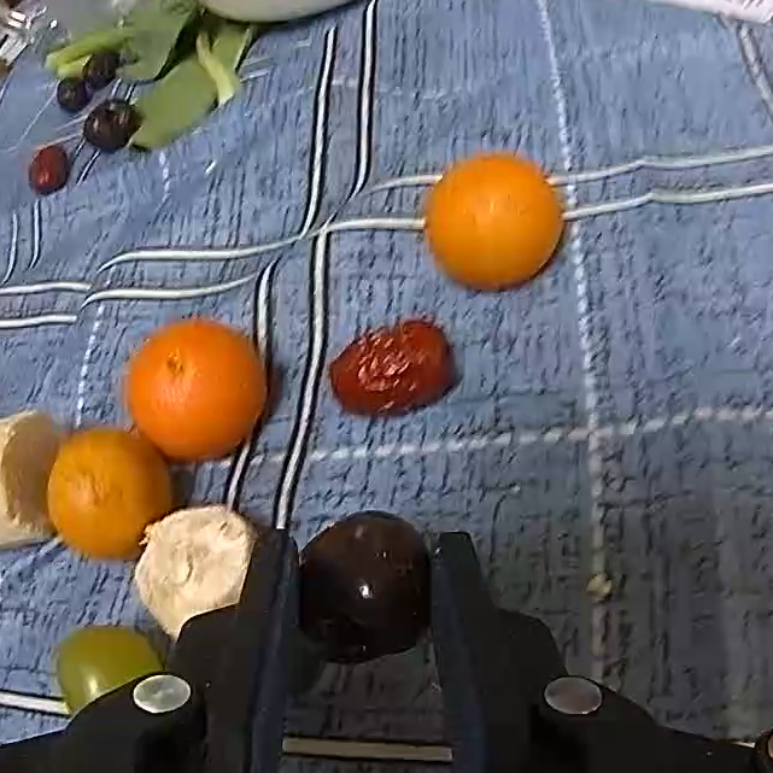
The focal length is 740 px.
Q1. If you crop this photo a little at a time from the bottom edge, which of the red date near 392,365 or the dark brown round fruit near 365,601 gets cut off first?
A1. The dark brown round fruit

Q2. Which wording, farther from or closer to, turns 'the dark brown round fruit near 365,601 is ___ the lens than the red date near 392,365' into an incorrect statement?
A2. Farther from

